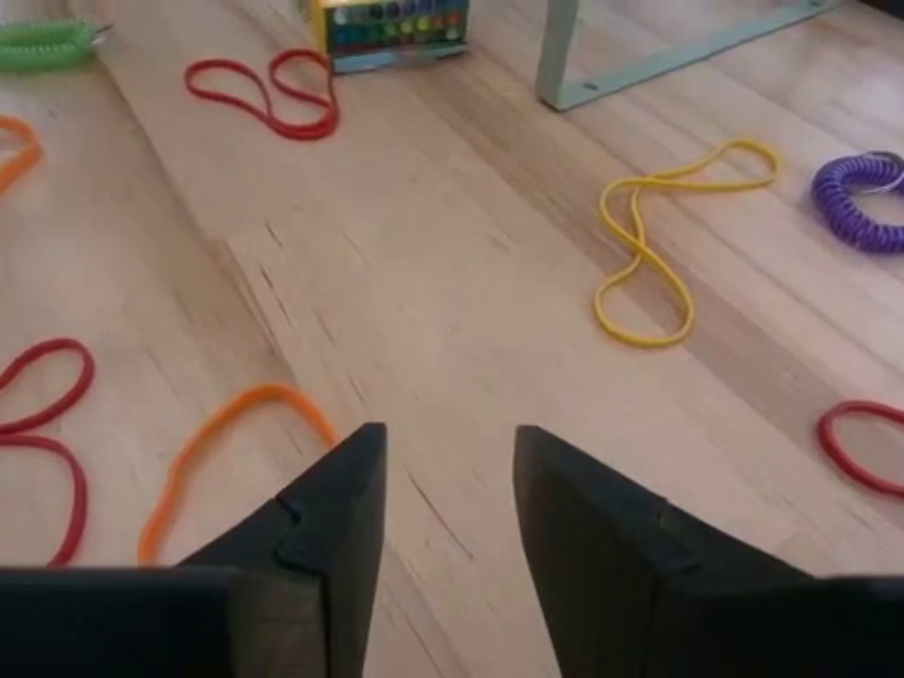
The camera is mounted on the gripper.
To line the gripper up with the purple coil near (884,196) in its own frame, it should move 0.178 metres to the right and 0.026 metres up.
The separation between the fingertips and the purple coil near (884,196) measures 0.233 metres.
